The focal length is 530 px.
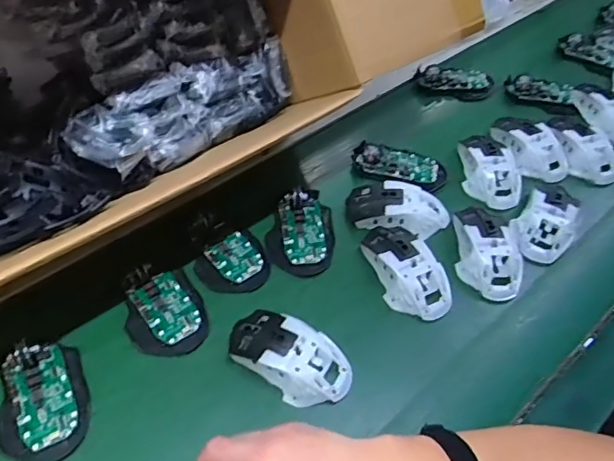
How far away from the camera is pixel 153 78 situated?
1.738 ft

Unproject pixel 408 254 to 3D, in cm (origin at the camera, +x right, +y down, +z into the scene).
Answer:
(10.3, 2.5, 53.7)

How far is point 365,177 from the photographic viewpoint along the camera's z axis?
65.0 centimetres

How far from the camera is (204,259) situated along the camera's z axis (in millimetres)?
556

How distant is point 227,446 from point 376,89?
0.539 meters

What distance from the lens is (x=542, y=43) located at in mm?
946

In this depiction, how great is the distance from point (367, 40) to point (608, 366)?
1.512 ft

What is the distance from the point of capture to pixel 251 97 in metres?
0.594

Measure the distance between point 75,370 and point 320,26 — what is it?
40.7 centimetres

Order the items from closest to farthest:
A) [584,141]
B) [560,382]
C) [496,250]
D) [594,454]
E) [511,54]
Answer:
[594,454], [560,382], [496,250], [584,141], [511,54]

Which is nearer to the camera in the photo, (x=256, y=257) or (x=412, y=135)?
(x=256, y=257)

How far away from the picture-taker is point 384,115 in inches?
32.22

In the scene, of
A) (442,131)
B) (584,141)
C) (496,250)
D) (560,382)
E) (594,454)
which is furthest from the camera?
(442,131)

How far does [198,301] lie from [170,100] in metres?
0.205

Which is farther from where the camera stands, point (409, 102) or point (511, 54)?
point (511, 54)

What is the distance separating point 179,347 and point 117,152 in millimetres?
185

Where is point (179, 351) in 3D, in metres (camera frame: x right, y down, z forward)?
(-0.117, 0.110, 0.484)

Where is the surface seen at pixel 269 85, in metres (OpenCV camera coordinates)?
(-0.044, -0.167, 0.611)

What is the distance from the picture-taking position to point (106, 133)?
0.497 meters

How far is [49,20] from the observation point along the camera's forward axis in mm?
479

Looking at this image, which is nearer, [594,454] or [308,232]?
[594,454]

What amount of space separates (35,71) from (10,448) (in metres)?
0.345

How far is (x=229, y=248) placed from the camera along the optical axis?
562 mm
